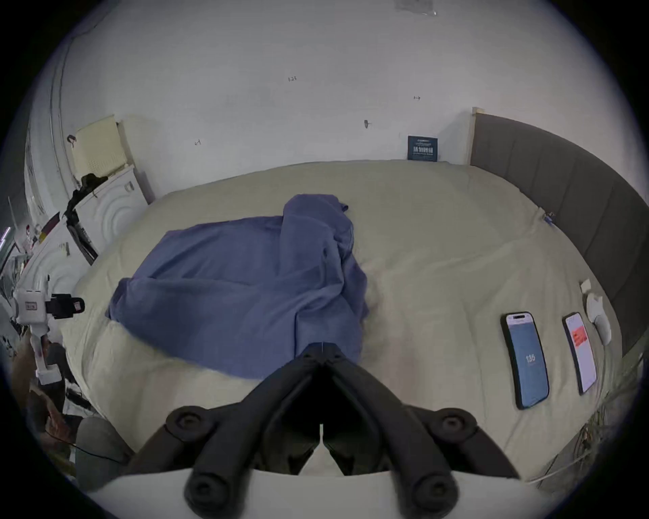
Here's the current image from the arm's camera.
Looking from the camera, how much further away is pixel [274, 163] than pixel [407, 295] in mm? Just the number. 711
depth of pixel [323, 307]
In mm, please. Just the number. 235
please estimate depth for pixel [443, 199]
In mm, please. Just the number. 464
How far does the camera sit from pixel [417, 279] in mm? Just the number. 280
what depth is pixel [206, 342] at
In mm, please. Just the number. 222
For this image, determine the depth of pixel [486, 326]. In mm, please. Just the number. 199
